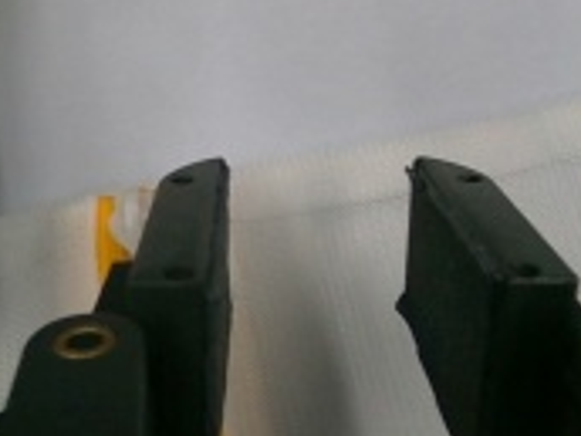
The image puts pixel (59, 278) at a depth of 126 millimetres.
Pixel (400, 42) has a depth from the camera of 147 millimetres.
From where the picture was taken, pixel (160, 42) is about 147 millimetres away.
